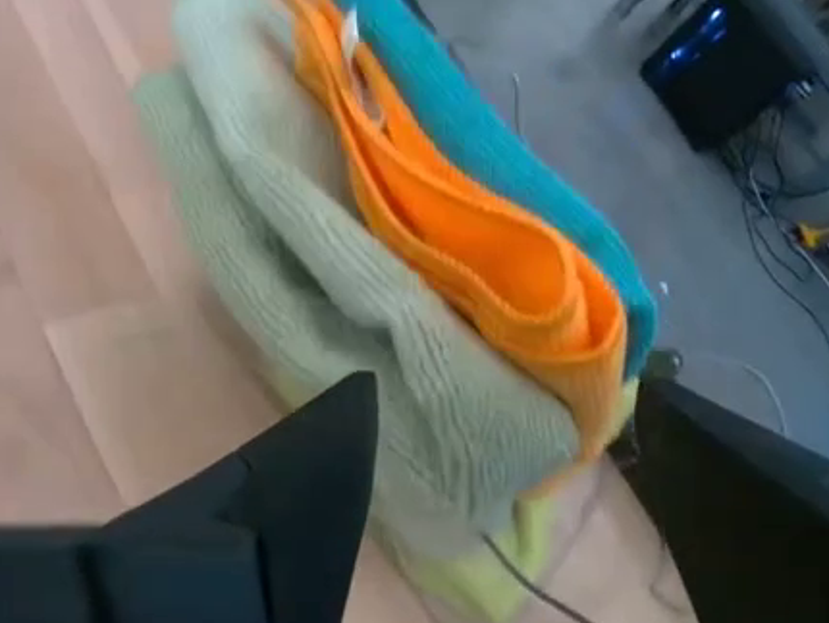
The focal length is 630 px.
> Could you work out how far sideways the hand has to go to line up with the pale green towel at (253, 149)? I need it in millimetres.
Left 62 millimetres
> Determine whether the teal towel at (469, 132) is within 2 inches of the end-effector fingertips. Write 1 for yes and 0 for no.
0
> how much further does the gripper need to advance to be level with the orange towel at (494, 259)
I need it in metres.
Around 0.046 metres
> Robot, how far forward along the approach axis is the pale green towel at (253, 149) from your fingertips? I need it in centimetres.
Around 7.2 centimetres
